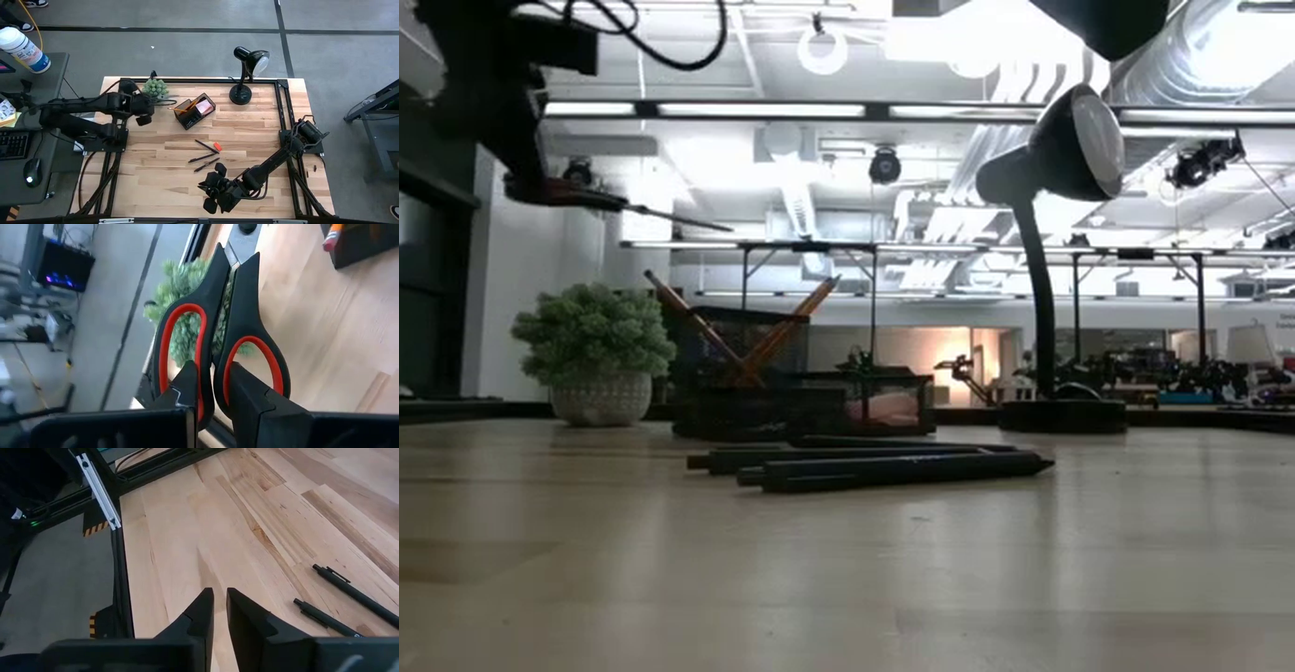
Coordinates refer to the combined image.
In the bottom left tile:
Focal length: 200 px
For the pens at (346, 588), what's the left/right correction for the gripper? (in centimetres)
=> right 15.2 centimetres
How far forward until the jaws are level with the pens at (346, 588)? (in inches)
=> 4.2 inches
